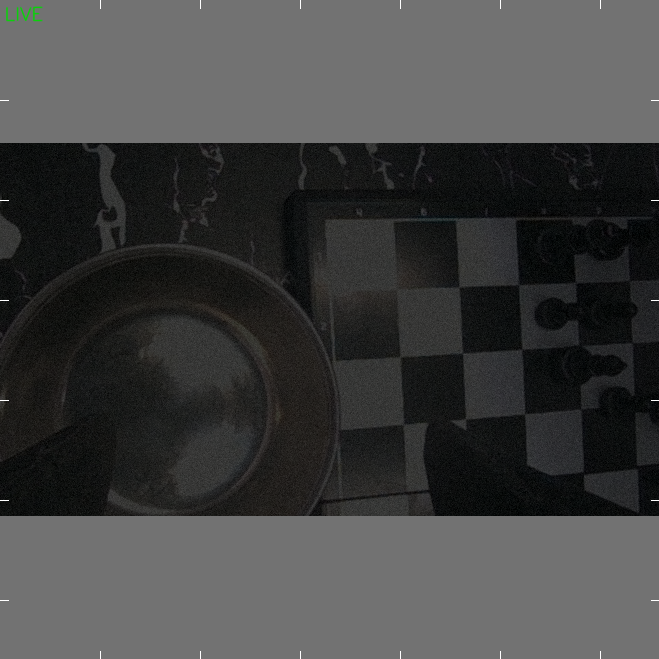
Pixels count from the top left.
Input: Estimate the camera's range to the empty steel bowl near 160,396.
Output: 10.2 inches
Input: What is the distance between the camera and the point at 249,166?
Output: 11.1 inches
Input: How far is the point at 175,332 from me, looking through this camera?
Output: 10.3 inches
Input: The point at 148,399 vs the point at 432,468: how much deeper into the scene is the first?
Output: 4.5 inches
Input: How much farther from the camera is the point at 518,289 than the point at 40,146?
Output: 1.7 inches
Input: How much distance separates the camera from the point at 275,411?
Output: 10.7 inches
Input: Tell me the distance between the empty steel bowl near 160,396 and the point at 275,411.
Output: 2.1 inches
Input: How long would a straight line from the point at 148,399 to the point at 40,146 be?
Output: 4.8 inches
